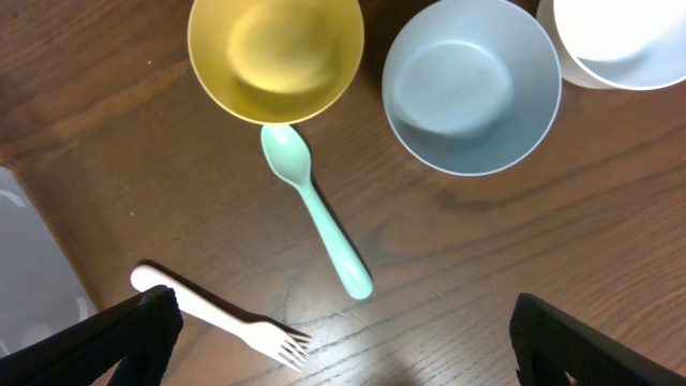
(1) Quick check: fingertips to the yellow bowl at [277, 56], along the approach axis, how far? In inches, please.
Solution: Roughly 8.8 in.
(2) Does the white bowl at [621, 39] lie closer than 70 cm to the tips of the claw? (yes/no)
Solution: Yes.
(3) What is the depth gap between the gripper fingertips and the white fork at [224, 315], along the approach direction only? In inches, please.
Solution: Roughly 5.8 in.
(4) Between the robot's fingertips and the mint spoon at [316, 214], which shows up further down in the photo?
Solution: The robot's fingertips.
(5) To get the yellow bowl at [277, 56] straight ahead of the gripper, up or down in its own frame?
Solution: Up.
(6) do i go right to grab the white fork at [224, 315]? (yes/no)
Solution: No.
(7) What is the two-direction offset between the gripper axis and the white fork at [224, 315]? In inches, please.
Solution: Left 3.8 in; down 5.6 in.
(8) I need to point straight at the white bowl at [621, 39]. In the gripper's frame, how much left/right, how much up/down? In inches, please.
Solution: Right 8.6 in; up 2.7 in.
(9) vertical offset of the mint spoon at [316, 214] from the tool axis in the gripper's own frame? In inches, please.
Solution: Down 2.4 in.
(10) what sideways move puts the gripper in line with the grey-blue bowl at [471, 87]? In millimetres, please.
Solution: Right 103 mm.
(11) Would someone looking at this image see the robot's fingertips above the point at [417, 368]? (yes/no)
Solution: Yes.
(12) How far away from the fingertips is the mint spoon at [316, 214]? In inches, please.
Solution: Roughly 7.3 in.
